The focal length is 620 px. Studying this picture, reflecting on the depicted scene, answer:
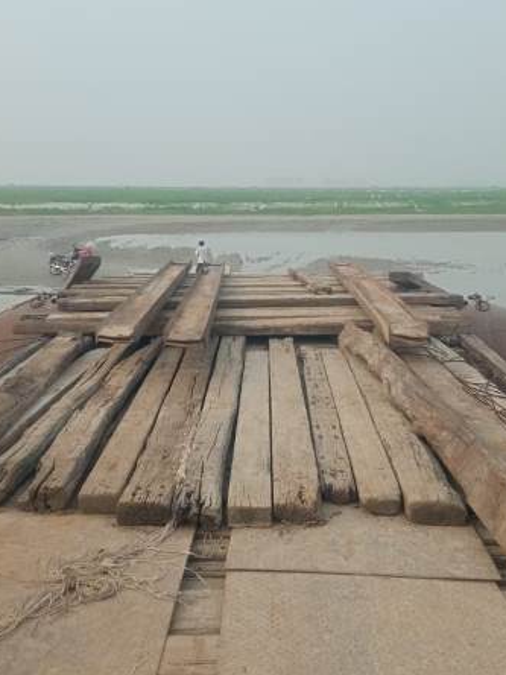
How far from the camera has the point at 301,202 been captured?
2555 inches

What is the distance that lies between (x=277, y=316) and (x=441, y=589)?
3.55 metres

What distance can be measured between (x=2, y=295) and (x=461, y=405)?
14.3 metres

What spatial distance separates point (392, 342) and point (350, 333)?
1.33ft

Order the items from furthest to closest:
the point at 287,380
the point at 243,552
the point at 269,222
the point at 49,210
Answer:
1. the point at 49,210
2. the point at 269,222
3. the point at 287,380
4. the point at 243,552

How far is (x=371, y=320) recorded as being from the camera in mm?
5399

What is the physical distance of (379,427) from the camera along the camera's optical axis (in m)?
3.54

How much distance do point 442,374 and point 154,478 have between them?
2360mm

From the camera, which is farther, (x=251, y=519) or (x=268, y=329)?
(x=268, y=329)

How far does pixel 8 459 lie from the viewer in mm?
3092

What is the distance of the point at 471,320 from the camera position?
7008 millimetres

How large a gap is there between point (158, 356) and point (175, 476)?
1.97 m

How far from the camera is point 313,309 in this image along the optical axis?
6012mm

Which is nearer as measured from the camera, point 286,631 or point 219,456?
point 286,631

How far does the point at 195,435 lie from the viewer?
11.0ft

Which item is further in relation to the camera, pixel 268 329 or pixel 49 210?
pixel 49 210

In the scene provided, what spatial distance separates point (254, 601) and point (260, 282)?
227 inches

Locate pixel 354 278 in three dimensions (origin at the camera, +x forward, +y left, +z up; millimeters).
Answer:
(6737, -1118, 649)

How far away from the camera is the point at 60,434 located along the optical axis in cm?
343

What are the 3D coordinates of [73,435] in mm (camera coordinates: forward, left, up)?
(3344, 960, -519)

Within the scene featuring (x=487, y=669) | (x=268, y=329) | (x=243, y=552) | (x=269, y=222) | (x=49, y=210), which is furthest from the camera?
(x=49, y=210)

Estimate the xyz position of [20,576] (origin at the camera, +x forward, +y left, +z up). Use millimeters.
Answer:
(2385, 871, -890)

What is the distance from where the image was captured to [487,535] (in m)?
2.66
